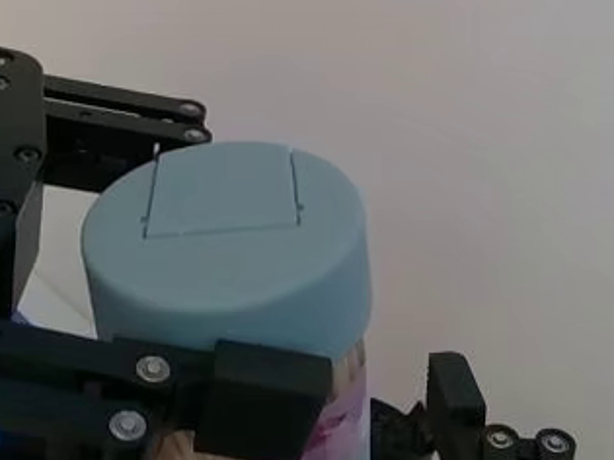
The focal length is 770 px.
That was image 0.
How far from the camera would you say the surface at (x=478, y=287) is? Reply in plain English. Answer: Looks like 44.3 centimetres.
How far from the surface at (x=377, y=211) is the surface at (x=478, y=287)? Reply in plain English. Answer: Looks like 7.4 centimetres.
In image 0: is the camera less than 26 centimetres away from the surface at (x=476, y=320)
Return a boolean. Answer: False
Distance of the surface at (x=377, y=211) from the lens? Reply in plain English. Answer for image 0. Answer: I'd estimate 47.0 centimetres.
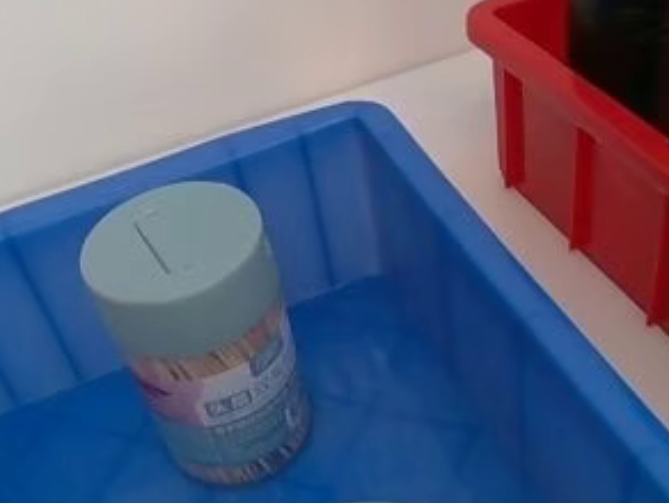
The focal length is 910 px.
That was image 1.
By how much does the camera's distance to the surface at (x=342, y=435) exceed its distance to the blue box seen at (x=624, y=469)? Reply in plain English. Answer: The gap is 9.0 centimetres.
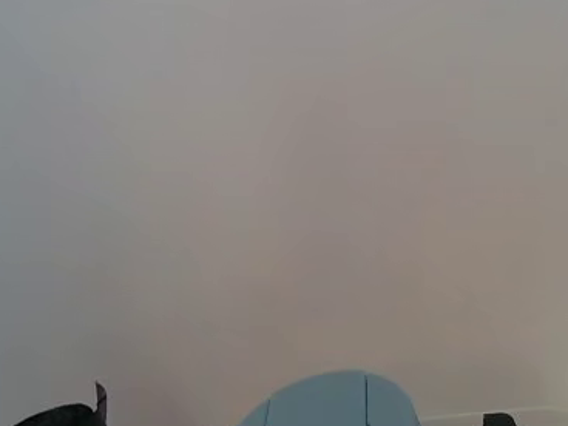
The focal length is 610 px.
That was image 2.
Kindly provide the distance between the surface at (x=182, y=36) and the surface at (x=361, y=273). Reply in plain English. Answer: My estimate is 17.0 centimetres.
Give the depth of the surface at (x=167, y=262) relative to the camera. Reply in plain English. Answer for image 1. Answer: That's 22.2 centimetres.
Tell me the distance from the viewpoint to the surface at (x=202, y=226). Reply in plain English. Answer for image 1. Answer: Looks like 23.2 centimetres.
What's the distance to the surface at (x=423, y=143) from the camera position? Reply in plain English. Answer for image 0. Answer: About 44.8 centimetres from the camera.
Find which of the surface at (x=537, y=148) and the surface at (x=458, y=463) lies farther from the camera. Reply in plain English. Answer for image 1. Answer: My answer is the surface at (x=537, y=148).
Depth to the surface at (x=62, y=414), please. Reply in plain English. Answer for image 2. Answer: About 31.6 centimetres from the camera.
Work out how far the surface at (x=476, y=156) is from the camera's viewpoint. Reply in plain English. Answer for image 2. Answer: Looks like 32.8 centimetres.
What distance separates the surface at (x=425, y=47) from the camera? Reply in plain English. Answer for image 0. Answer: Estimated at 43.9 centimetres.
